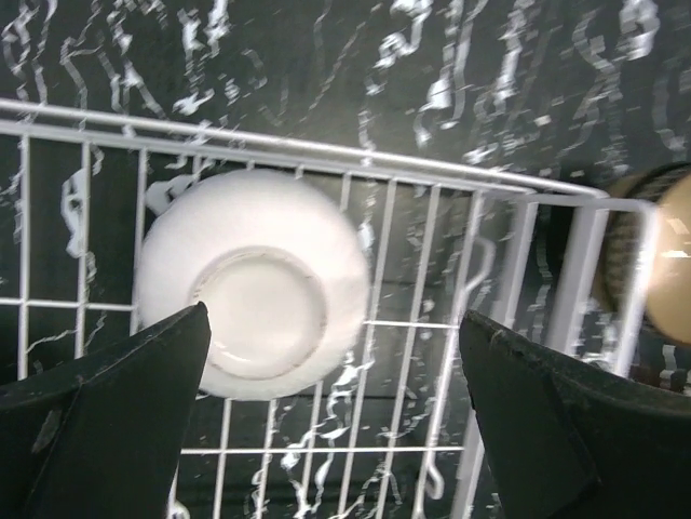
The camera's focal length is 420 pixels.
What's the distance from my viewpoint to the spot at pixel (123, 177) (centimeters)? Its depth is about 25.1 cm.
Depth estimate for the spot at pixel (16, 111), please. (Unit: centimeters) Somewhere near 23.4 cm.
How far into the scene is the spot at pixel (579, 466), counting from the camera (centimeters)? Depth: 7.3 cm.
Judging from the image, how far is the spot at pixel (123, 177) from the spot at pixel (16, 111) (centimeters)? Around 6.4 cm.
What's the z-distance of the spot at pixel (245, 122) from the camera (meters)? I'd estimate 0.259 m.
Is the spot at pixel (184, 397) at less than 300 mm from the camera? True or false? true
